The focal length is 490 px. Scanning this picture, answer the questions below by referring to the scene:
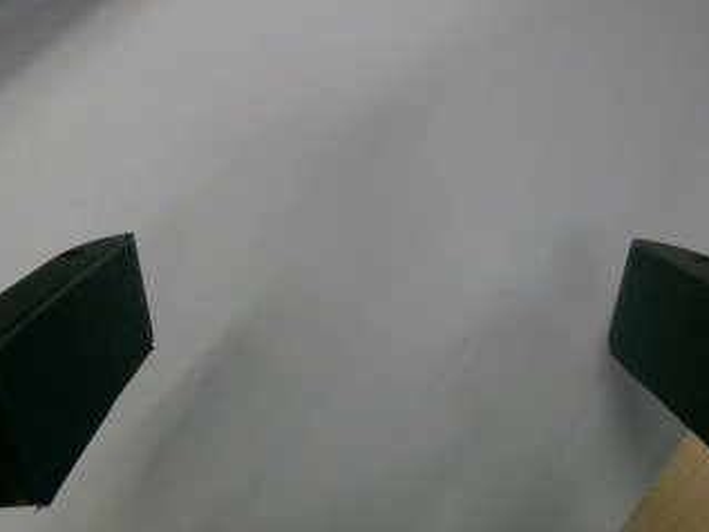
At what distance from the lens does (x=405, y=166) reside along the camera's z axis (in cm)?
12.9

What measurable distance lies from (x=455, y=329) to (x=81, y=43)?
6.03 inches

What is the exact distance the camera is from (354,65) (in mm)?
143

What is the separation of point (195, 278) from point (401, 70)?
8.2 centimetres

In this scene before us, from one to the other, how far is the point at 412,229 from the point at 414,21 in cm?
6.9

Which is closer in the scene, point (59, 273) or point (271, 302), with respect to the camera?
point (59, 273)

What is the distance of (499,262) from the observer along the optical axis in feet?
0.382

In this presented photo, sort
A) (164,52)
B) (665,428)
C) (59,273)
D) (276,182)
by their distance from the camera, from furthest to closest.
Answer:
(164,52)
(276,182)
(665,428)
(59,273)

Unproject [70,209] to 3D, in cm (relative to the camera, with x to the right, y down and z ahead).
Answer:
(-8.1, -1.6, 13.7)

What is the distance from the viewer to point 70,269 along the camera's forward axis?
6.9cm

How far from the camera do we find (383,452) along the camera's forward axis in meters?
0.104

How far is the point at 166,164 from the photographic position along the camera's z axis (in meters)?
0.138

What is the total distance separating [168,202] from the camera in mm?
133

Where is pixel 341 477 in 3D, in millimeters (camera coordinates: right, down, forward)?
(-3, 45, 103)

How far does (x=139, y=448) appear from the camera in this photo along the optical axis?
110 millimetres

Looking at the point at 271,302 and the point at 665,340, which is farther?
the point at 271,302

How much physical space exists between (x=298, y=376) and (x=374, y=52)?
0.096 metres

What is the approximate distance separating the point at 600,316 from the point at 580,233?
20 millimetres

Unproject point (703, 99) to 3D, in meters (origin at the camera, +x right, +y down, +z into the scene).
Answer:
(0.090, -0.043, 0.125)

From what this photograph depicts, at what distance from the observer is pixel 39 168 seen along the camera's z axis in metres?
0.143

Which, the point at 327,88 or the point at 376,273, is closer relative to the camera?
the point at 376,273

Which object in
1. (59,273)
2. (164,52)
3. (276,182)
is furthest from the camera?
(164,52)

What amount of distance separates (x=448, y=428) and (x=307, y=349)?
0.118ft
